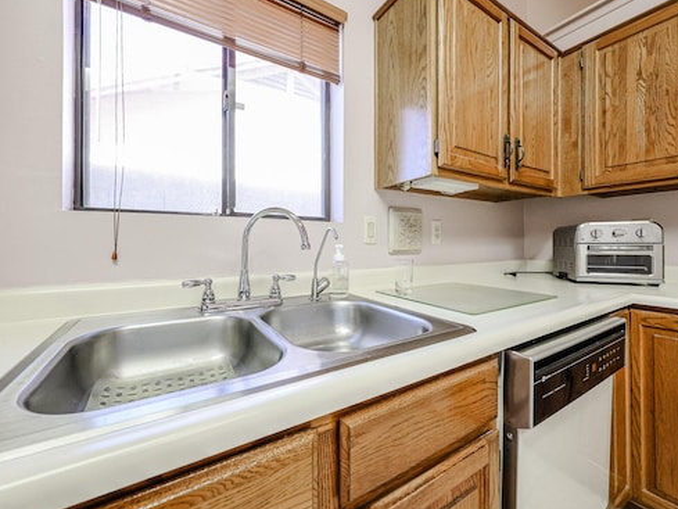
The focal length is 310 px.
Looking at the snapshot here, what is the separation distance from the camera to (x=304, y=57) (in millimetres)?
1108

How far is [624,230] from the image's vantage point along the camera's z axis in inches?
54.7

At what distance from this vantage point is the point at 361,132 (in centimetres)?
125

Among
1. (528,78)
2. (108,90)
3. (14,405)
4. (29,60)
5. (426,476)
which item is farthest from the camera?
(528,78)

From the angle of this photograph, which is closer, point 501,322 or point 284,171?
point 501,322

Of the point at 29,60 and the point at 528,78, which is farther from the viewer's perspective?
the point at 528,78

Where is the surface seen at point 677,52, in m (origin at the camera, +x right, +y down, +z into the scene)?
(1.30, -0.79, 1.23)

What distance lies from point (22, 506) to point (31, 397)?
222 millimetres

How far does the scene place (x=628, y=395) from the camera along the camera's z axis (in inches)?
44.9

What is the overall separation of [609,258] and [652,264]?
0.13 m

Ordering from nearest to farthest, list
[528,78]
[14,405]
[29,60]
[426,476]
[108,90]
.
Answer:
[14,405], [426,476], [29,60], [108,90], [528,78]

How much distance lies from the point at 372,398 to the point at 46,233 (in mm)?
881

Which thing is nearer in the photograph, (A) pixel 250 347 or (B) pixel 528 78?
(A) pixel 250 347

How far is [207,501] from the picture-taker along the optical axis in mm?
363

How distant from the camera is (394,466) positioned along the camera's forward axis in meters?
0.53

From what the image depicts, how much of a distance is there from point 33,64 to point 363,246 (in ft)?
3.70

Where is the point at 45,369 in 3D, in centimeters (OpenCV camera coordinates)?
(-48, 18, 47)

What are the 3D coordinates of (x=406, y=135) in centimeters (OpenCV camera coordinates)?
(24, -45, 113)

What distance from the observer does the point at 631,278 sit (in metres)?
1.35

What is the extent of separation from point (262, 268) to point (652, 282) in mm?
1557

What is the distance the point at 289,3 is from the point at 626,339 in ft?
5.39

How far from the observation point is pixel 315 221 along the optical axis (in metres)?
1.16

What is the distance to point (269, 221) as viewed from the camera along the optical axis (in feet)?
3.48
